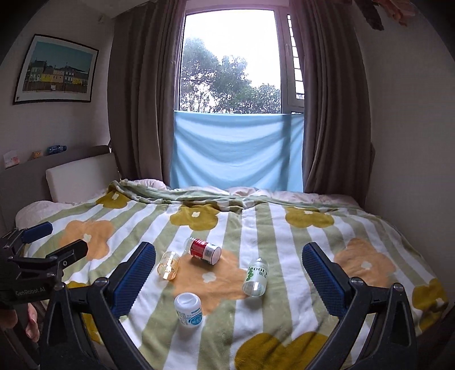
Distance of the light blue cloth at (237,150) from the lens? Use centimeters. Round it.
134 centimeters
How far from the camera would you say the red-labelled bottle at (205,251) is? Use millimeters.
553 millimeters
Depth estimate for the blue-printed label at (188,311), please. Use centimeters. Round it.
31 centimeters
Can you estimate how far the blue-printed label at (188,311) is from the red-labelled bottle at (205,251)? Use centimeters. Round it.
25 centimeters
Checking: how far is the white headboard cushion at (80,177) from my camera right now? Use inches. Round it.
33 inches
